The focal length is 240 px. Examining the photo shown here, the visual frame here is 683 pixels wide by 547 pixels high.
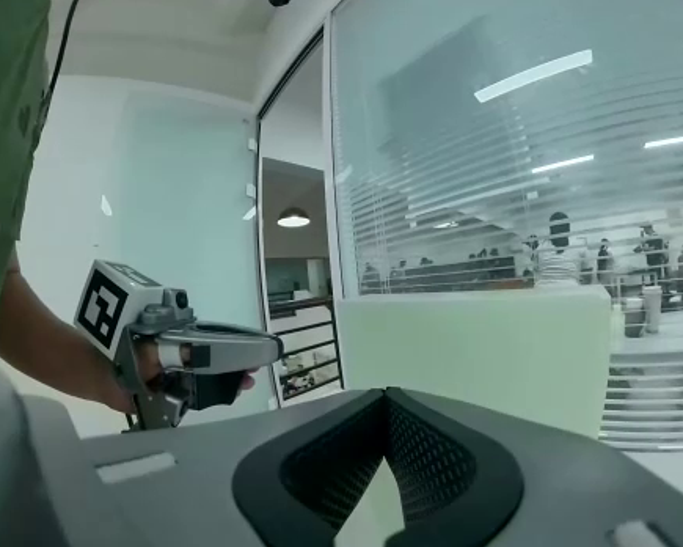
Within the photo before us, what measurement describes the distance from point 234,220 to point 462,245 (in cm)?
135.8

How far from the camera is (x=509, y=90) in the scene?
0.304m

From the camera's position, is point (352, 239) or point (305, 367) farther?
point (305, 367)

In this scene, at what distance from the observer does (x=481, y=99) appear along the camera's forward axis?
0.354 meters

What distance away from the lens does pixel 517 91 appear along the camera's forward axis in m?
0.292

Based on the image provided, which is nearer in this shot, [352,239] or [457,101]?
[457,101]

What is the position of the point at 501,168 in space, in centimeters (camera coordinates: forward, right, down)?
(34.5, 28.5, -19.5)

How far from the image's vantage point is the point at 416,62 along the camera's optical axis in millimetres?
465

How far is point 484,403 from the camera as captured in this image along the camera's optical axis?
1.248ft

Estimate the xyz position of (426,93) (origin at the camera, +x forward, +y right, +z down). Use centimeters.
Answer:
(45.7, 18.5, -43.4)

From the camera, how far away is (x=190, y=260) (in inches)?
50.45

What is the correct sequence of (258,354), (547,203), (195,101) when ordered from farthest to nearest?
(195,101)
(547,203)
(258,354)

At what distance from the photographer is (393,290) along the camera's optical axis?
585 mm

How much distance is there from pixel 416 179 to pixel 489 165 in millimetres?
173

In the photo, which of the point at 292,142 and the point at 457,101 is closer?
the point at 457,101

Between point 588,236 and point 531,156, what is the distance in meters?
0.168

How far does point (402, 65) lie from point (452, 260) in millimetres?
548

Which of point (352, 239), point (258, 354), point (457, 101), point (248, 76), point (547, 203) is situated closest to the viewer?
point (258, 354)

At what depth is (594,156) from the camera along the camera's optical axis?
8.27 inches

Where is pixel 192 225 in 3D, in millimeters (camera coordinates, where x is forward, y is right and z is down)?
(1291, -871, -271)

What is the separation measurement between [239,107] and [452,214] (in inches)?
67.13

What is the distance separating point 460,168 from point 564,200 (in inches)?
8.31

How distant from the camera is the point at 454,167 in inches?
16.70
